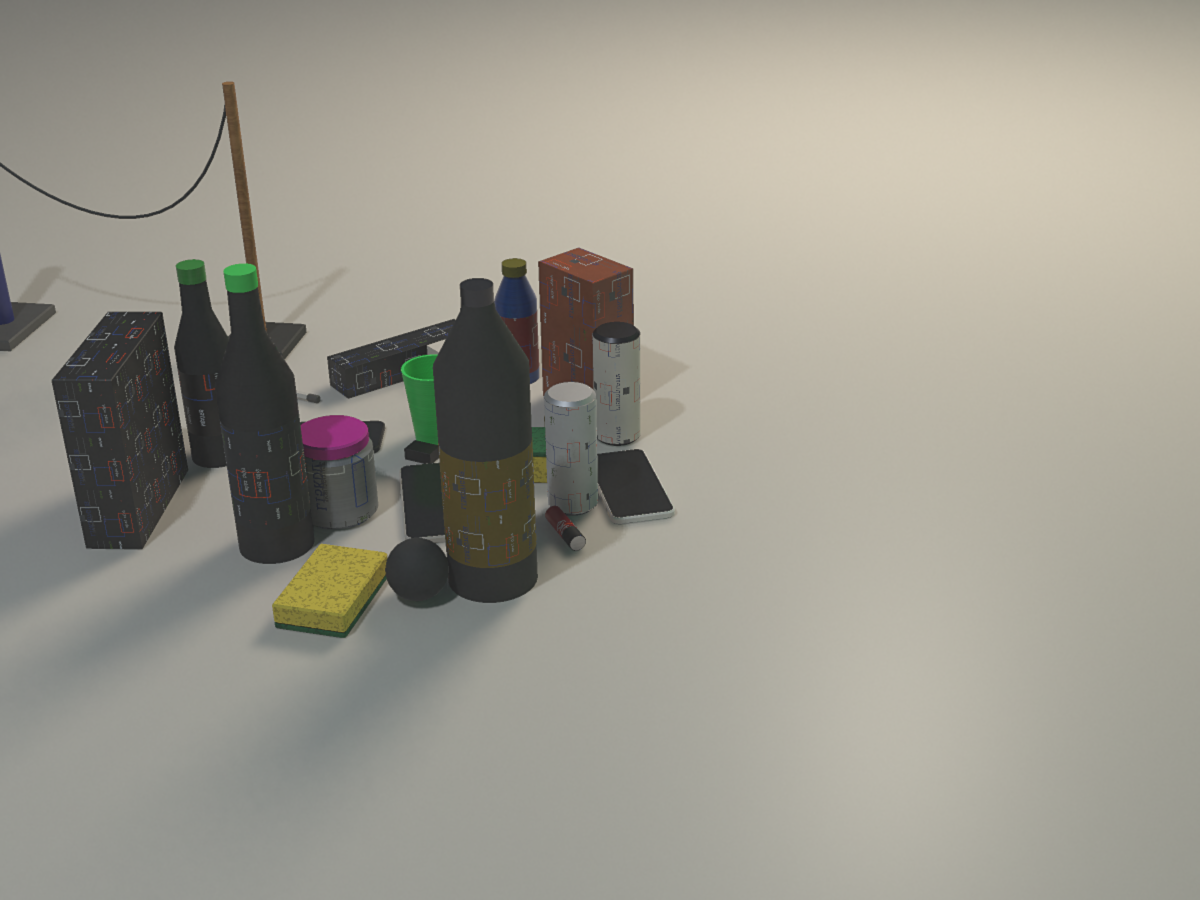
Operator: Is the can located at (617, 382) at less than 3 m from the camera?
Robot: Yes
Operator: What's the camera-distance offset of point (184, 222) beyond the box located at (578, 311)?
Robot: 0.66 m
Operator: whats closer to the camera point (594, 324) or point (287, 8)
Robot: Point (594, 324)
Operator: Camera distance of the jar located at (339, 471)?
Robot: 1.56 m
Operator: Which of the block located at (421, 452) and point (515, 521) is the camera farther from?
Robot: The block located at (421, 452)
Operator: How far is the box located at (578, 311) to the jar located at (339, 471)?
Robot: 0.36 m
